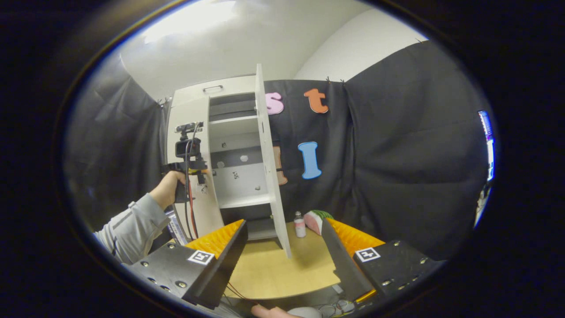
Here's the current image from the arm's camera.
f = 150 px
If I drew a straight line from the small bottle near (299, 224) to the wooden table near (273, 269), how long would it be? ~37.6 cm
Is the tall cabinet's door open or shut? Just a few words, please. It's open
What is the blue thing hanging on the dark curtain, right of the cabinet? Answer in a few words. A letter I
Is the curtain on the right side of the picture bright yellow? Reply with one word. No
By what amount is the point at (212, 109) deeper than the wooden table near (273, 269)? ~27.0 cm
